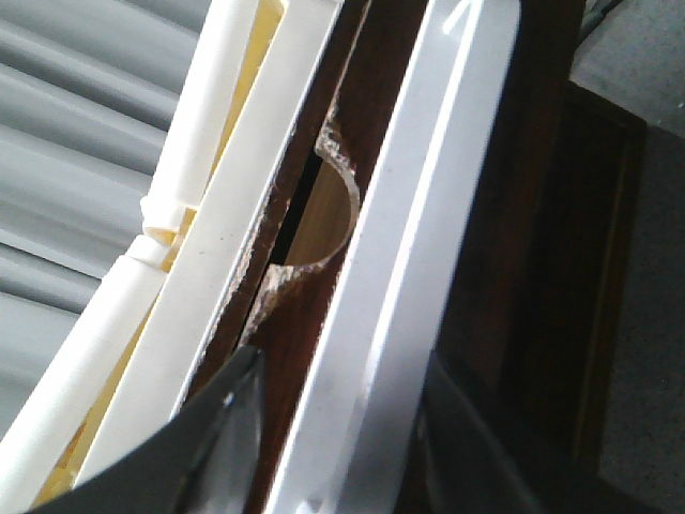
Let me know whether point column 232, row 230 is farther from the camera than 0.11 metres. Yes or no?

Yes

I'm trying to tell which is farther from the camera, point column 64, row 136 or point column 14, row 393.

Point column 64, row 136

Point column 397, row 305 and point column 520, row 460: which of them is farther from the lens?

Point column 397, row 305

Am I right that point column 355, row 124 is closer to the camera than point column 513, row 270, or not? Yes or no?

No

